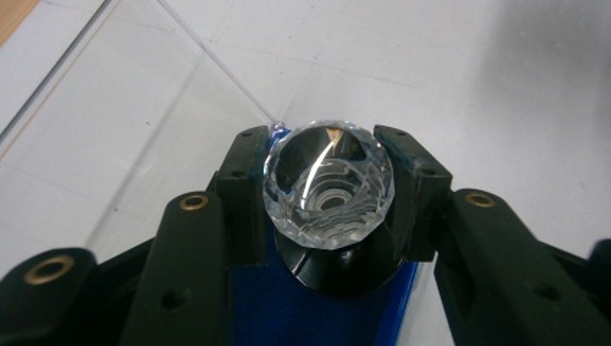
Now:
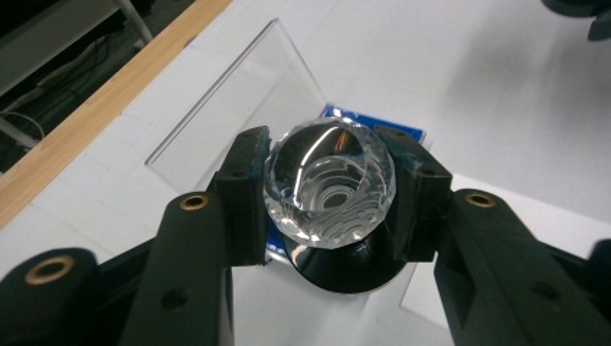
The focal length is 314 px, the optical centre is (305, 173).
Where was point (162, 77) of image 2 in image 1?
out of view
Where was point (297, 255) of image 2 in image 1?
moved
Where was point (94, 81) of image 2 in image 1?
out of view
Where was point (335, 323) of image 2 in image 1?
out of view
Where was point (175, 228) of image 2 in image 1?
on the gripper
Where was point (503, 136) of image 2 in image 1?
[567, 170]
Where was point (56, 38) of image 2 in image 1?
out of view
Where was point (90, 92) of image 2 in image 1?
out of view
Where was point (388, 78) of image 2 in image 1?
[373, 60]
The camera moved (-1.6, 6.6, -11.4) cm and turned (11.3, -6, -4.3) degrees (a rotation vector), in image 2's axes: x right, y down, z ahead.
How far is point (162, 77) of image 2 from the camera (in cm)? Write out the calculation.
Same point in image 1: out of view, so can't triangulate
Depth ≈ 36.6 cm
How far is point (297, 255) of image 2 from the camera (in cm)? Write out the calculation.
Same point in image 1: it moved, so can't triangulate
Depth ≈ 10.9 cm
